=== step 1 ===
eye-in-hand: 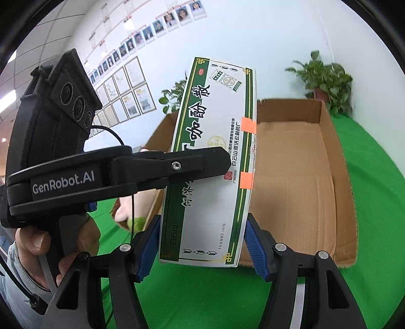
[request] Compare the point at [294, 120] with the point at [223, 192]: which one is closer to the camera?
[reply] The point at [223, 192].
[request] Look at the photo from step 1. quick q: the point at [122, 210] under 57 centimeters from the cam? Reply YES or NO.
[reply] YES.
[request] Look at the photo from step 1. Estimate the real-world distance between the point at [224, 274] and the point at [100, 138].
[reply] 313.2 centimeters.
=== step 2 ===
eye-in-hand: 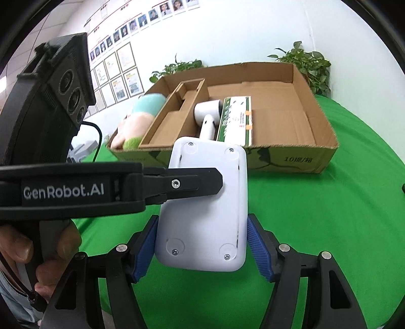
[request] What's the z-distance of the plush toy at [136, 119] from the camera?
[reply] 30.7 centimeters.
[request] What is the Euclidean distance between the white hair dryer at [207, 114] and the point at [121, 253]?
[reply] 28.6 centimeters.
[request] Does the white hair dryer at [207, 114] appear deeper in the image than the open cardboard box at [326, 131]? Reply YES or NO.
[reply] YES.
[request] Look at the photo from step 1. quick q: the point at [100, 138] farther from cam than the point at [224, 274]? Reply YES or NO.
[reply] YES.
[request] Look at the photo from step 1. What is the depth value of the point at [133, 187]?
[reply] 6.9 centimeters.
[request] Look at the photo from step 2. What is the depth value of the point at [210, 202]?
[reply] 11.0 centimeters.
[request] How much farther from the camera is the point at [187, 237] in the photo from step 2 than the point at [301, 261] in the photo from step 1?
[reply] 3.9 centimeters.
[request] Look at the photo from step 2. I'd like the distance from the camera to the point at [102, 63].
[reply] 138.3 centimeters.
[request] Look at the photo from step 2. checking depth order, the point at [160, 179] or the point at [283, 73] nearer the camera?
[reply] The point at [160, 179].
